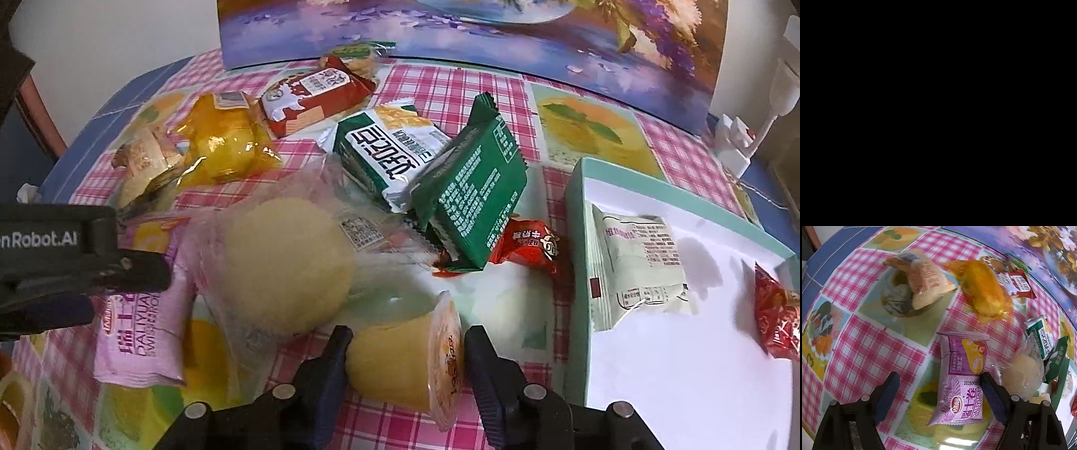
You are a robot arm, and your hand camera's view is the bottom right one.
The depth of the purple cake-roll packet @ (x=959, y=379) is 0.105 m.
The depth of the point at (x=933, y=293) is 0.132 m.
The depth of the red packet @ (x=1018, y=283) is 0.156 m.
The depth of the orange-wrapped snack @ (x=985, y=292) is 0.127 m.
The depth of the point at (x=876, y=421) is 0.056 m.
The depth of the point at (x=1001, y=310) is 0.136 m.
